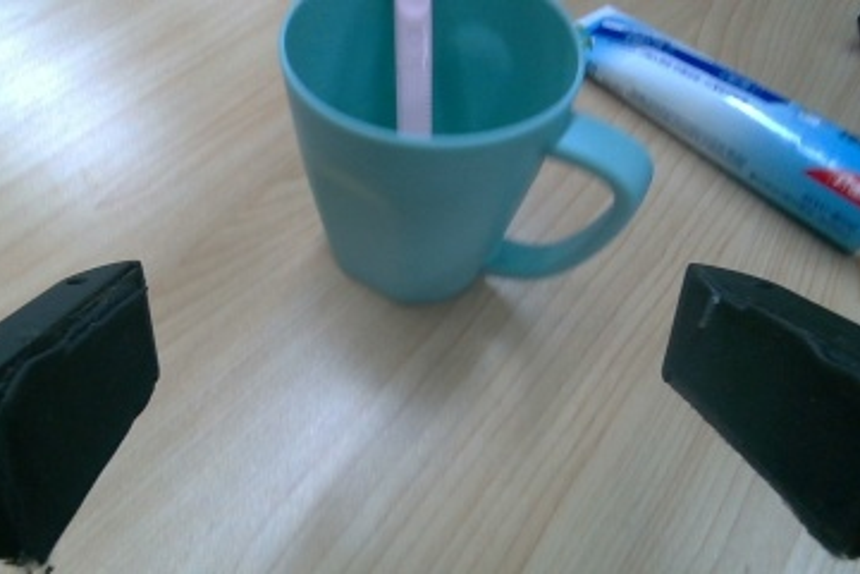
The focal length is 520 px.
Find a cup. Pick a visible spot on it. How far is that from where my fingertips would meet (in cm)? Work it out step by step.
Where the fingertips would meet: pixel (423, 296), depth ≈ 11.2 cm
Cup: pixel (416, 197), depth ≈ 14.6 cm
Forward = object depth − fingertip depth = 14.6 − 11.2 = 3.4 cm
Right of the fingertips ≈ 0.1 cm
Down from the fingertips ≈ -2.7 cm
Distance = √(forward² + right² + down²) = √(3.4² + 0.1² + (-2.7)²) = 4.3 cm
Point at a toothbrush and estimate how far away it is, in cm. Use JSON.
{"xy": [414, 75], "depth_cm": 16.2}
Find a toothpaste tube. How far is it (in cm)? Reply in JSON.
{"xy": [811, 168], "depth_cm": 22.1}
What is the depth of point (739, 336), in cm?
7.0
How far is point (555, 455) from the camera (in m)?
0.19
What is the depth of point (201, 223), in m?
0.24
